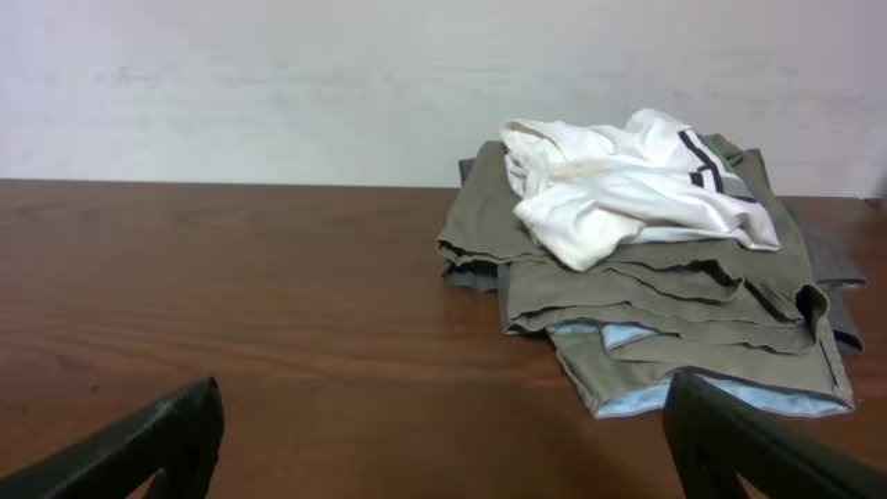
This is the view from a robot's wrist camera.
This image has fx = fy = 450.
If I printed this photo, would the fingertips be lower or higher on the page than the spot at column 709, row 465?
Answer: higher
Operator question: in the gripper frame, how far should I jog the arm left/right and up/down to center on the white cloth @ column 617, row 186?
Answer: 0.140 metres to the right / 0.033 metres down
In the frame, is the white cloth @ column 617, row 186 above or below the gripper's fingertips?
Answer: above
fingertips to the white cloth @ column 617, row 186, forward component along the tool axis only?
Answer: about 0.275 metres
